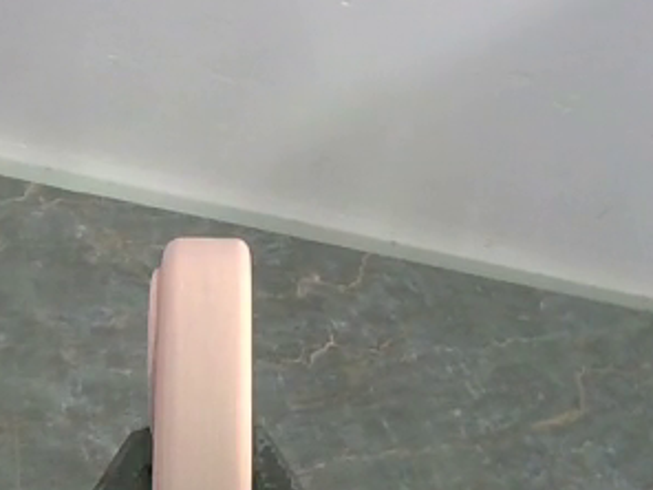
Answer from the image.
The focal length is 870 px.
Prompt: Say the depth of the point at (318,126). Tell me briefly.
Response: Maybe 71.8cm.

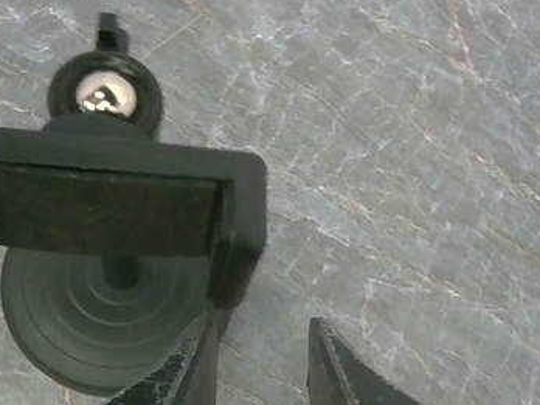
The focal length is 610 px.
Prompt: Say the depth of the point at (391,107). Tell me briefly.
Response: Maybe 37.4cm.

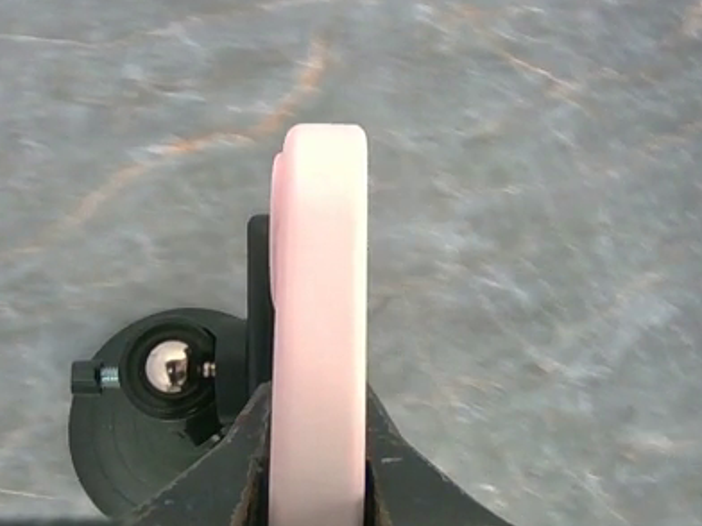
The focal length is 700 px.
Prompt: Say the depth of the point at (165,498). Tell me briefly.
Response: Maybe 8.5cm.

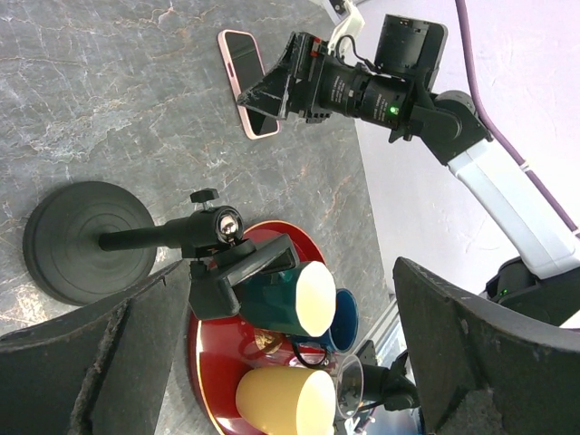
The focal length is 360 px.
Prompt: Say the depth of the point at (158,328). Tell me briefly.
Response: Maybe 11.3cm.

